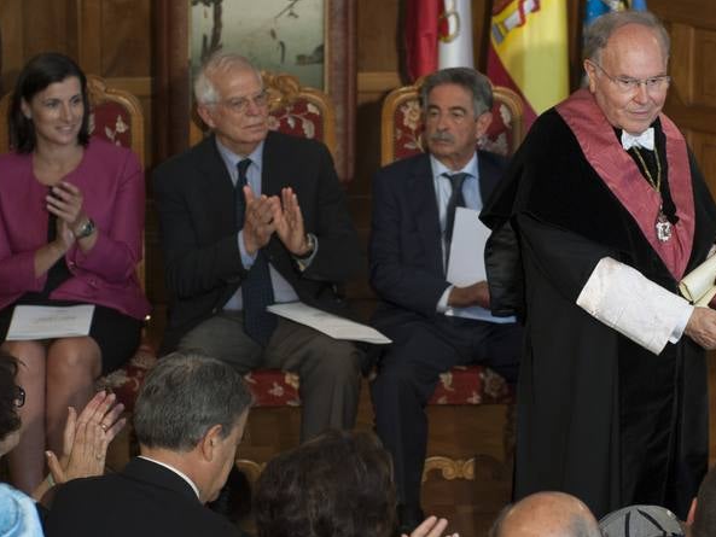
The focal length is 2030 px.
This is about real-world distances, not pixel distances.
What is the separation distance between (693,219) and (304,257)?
125 centimetres

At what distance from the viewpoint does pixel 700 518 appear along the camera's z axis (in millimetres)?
3387

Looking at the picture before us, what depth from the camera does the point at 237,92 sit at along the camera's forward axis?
5632 millimetres

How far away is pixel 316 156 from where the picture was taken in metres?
5.82

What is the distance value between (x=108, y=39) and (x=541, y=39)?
1570 mm

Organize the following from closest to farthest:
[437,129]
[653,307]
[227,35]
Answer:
[653,307] → [437,129] → [227,35]

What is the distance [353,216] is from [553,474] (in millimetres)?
2843

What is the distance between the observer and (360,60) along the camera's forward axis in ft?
24.7

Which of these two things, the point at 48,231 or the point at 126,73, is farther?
the point at 126,73

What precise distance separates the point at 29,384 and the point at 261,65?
6.32ft

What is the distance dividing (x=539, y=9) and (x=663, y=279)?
282 centimetres

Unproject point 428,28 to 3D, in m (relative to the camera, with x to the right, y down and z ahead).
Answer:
(0.25, -0.86, 7.26)

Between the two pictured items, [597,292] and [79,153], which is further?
[79,153]

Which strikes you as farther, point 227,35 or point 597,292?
point 227,35

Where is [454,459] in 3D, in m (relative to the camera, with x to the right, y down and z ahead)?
(0.28, 0.55, 5.87)

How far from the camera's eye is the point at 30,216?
571 centimetres

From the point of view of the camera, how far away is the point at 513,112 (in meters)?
6.28

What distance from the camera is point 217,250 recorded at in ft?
18.5

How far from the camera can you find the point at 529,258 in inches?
190

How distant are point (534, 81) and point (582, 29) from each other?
19.2 inches

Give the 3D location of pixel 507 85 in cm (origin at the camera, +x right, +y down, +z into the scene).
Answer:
(55, -68, 744)

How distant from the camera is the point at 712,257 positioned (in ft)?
15.6

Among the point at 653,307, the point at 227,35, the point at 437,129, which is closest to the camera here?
the point at 653,307
